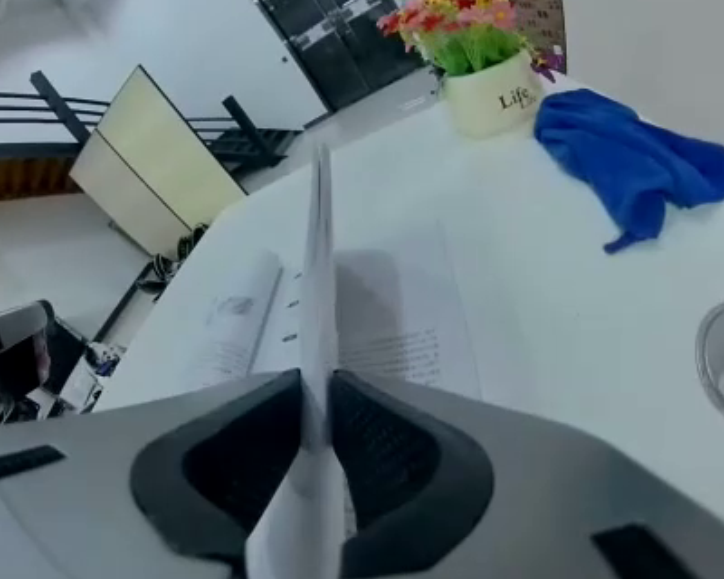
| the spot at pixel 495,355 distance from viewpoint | 16 centimetres |
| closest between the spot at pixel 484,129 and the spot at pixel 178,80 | the spot at pixel 484,129 |
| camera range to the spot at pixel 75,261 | 270 centimetres |
